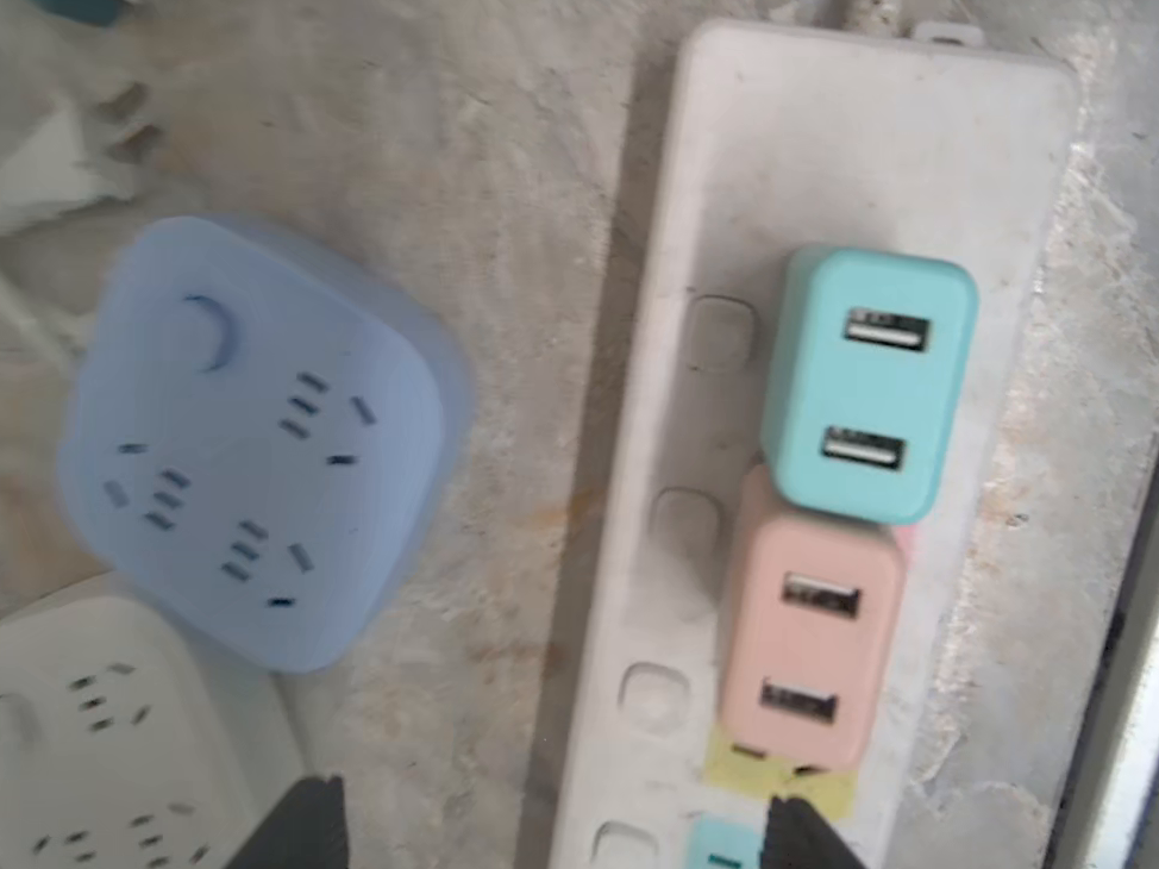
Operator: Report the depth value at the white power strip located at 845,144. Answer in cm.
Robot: It's about 16.2 centimetres away.
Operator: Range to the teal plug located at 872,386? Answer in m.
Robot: I'd estimate 0.125 metres.
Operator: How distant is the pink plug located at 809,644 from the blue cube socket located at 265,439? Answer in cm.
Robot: It comes to 13.6 centimetres.
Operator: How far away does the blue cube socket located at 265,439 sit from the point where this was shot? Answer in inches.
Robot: It's roughly 7.9 inches from the lens.
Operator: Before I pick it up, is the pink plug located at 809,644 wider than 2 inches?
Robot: no
